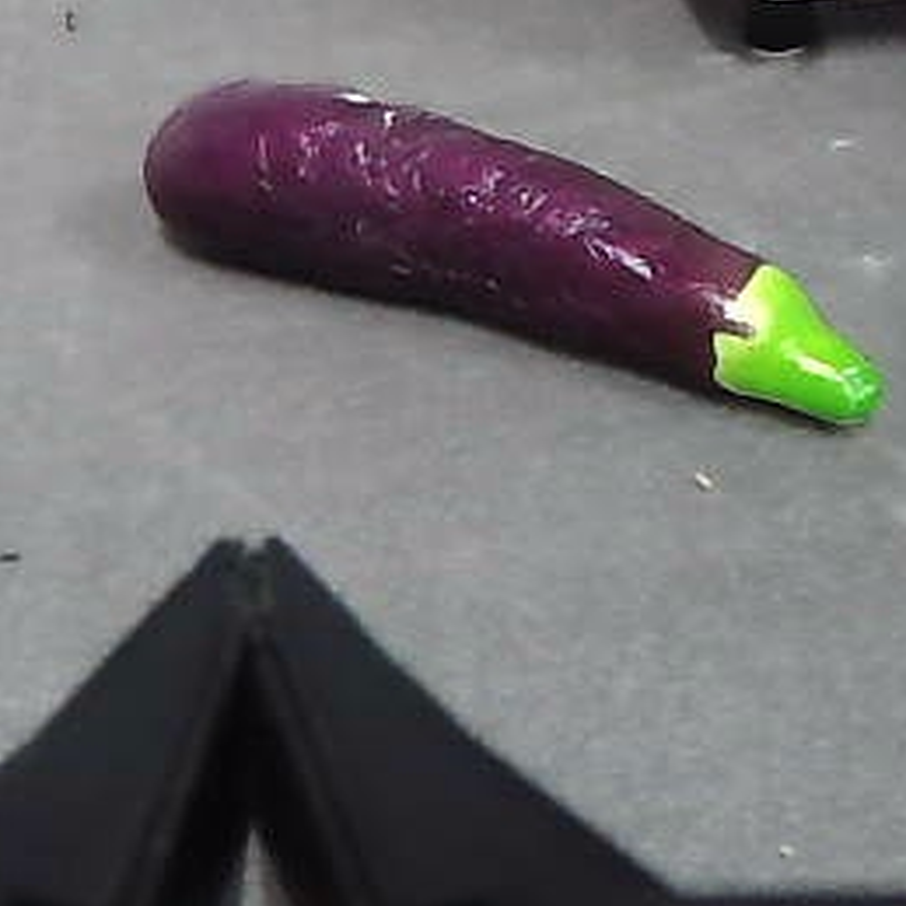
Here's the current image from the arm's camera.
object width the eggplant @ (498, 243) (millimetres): 39
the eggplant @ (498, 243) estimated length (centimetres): 15.7
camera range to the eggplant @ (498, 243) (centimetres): 33.1
